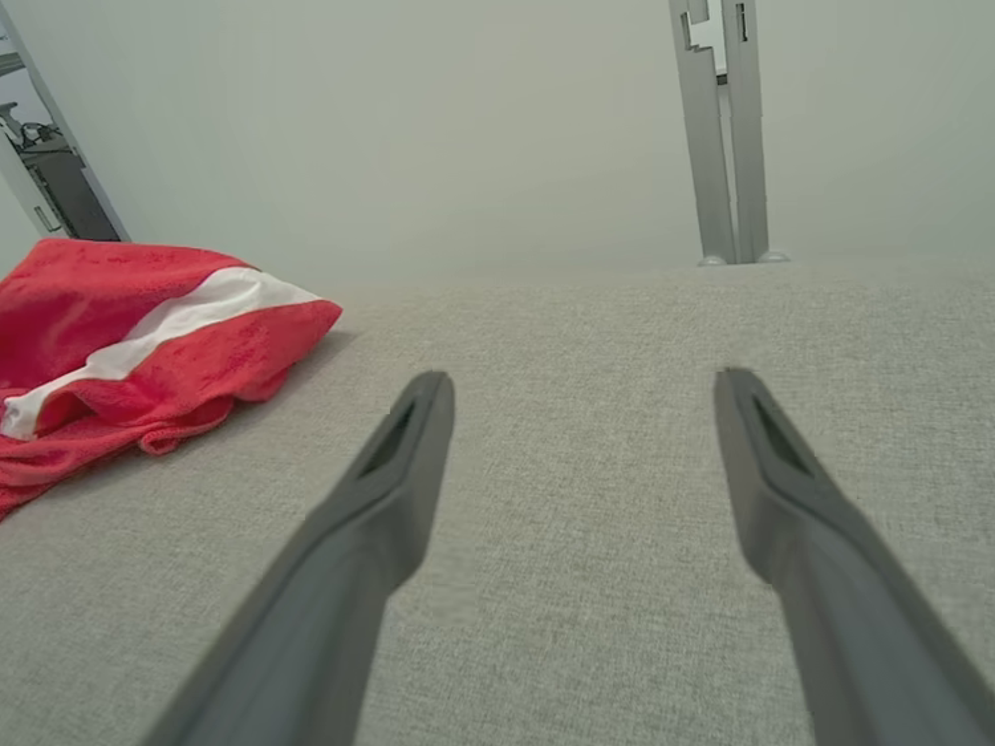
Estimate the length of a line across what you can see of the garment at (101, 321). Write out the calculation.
True size ≈ 14.0 cm
Edge pixels: (66, 240), (158, 453)
Size in pixels = √((158 − 66)² + (453 − 240)²) = 232 px
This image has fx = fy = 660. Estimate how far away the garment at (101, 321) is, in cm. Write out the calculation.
Distance = focal length × true size / size in pixels = 660 × 14.0 / 232 = 39.8 cm
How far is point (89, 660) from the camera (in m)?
0.27
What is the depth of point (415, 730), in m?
0.21
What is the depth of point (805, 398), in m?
0.29
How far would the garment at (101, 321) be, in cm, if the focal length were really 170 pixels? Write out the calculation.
Distance = focal length × true size / size in pixels = 170 × 14.0 / 232 = 10.3 cm
